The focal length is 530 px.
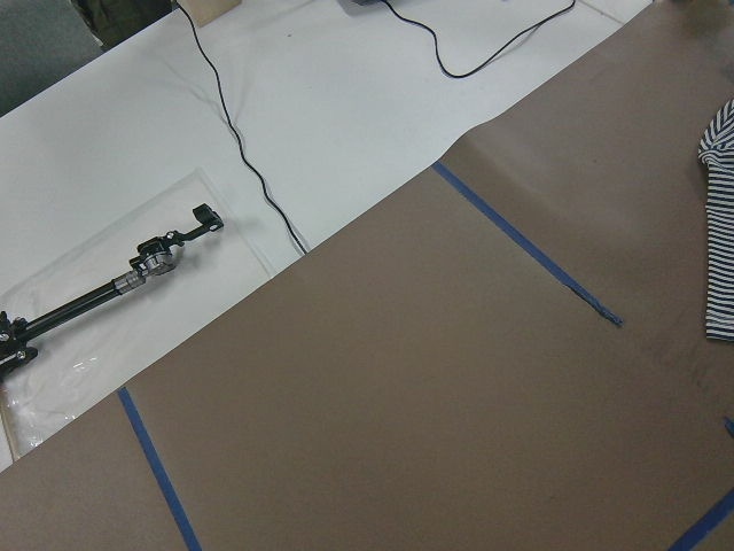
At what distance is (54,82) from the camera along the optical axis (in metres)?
1.052

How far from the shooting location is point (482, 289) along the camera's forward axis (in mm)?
508

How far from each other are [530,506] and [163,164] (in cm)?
68.5

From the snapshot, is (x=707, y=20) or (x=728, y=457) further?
(x=707, y=20)

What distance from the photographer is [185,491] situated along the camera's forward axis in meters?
0.471

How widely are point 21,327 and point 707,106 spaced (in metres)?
0.834

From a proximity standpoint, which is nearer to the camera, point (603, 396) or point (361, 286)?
point (603, 396)

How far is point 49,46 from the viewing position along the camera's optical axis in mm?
1009

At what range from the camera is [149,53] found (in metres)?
0.942

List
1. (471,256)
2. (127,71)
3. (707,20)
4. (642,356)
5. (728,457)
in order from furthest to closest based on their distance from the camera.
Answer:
(127,71), (707,20), (471,256), (642,356), (728,457)

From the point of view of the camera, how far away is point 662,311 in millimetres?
466

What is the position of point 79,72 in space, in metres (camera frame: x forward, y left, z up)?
(0.953, 0.516, 0.369)

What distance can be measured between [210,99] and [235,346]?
1.643 ft

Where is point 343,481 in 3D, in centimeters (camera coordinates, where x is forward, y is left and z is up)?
(45.1, 2.0, -17.1)

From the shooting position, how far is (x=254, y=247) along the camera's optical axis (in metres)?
0.709

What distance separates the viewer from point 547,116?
23.16 inches

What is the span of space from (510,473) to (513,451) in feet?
0.057

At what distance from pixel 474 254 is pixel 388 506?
246mm

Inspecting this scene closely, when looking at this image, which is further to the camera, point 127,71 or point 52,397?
point 127,71

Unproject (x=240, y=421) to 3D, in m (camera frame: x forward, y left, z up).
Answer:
(0.492, 0.117, -0.132)

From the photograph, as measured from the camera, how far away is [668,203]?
0.514m

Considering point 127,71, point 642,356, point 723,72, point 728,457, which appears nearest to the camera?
point 728,457

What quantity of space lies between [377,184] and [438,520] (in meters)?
0.438
